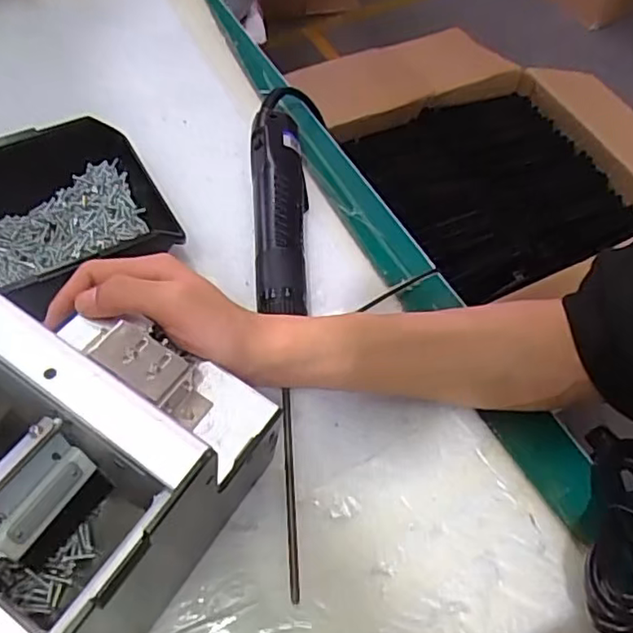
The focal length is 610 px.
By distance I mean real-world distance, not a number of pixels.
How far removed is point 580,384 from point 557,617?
136 mm

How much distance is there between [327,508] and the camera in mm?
366

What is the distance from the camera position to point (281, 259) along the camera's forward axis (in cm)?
41.5

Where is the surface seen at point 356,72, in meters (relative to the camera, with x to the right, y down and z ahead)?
(0.078, -0.484, 1.211)

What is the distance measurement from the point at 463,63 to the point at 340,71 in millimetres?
273

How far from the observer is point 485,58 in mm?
1266

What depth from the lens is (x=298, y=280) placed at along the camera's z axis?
1.339ft

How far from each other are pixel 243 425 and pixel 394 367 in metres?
0.10

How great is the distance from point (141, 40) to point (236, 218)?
0.22 meters

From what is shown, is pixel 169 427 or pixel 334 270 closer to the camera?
pixel 169 427

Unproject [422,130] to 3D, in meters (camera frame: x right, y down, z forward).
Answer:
(0.187, -0.330, 1.090)

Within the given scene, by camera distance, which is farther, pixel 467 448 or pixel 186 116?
pixel 186 116

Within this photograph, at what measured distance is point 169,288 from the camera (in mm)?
318

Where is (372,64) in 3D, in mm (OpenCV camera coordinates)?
(110, -499, 1209)

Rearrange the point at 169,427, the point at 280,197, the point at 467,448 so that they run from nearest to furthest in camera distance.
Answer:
the point at 169,427
the point at 467,448
the point at 280,197

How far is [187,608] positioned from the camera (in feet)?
1.08

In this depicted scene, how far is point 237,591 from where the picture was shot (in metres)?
0.34

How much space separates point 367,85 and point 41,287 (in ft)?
3.42

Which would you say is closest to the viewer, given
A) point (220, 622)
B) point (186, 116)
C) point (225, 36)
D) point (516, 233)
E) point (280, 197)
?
point (220, 622)

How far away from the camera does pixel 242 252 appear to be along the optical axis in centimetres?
46.0

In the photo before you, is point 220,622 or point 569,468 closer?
point 220,622

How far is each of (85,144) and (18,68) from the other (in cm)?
16.1

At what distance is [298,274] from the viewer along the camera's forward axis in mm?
412
